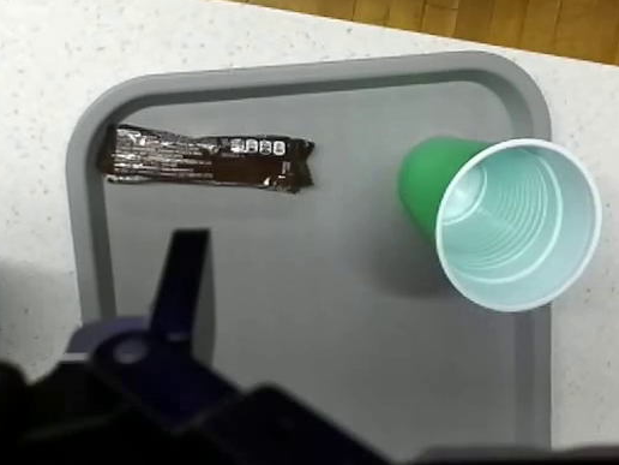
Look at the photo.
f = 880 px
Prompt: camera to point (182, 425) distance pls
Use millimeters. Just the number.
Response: 96

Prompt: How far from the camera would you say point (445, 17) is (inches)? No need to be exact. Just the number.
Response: 58

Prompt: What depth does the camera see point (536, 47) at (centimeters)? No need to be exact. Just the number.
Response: 152

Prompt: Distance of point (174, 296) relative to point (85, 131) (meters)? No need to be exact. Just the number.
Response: 0.39

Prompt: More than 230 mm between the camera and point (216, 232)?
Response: Yes.

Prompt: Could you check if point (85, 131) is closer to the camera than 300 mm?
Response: No.

